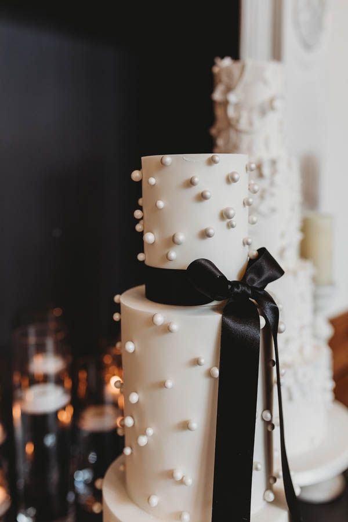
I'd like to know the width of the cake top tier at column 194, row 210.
approx. 12.1 centimetres
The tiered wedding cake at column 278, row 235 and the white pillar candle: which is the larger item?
the tiered wedding cake
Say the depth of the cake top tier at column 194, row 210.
approx. 83.8 centimetres
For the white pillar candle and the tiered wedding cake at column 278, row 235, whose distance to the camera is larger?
the white pillar candle
